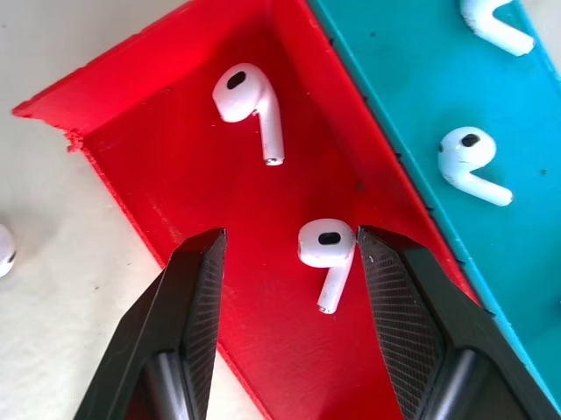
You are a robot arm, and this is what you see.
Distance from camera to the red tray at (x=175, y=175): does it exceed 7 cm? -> Yes.
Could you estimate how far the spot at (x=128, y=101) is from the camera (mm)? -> 114 mm.
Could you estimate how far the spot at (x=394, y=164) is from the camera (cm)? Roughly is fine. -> 9 cm.
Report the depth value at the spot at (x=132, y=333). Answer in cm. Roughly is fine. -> 6 cm.
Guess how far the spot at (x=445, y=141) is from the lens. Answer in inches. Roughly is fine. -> 4 in.
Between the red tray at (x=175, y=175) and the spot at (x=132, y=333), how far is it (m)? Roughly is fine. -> 0.07 m.
